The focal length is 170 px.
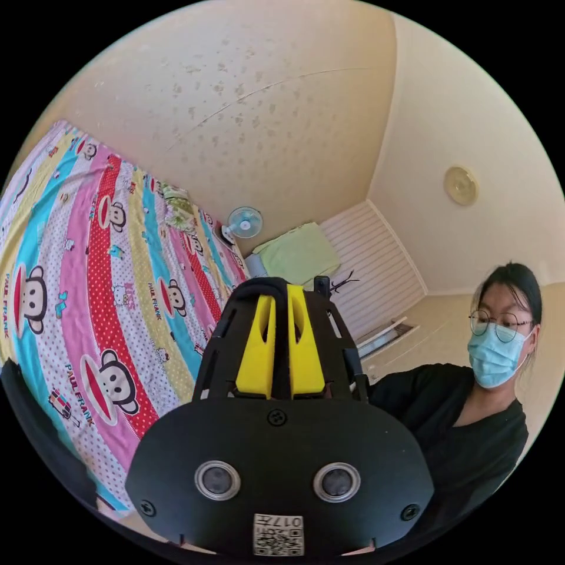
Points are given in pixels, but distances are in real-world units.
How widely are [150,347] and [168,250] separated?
0.53 metres

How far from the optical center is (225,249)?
142.4 cm

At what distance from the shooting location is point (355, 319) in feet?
8.13

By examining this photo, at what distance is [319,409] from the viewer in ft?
0.16

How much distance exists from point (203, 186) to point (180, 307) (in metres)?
1.03

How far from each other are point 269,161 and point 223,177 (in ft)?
1.36

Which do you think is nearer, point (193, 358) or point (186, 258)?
point (193, 358)

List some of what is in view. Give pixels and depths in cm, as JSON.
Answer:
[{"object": "small wall fan", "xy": [244, 222], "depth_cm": 143.1}]

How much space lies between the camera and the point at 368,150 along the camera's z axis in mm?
1411

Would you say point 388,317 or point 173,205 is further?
point 388,317

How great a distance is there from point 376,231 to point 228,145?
8.458ft

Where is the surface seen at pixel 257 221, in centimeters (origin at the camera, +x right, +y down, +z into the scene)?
(-25.8, -61.4, 144.8)

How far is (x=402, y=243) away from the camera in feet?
7.81

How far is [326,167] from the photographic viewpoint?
5.001ft

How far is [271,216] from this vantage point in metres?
1.97

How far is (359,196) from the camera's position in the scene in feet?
7.82

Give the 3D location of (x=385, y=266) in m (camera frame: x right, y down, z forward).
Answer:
(1.684, -0.358, 2.477)

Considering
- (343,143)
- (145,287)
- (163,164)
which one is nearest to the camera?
(145,287)
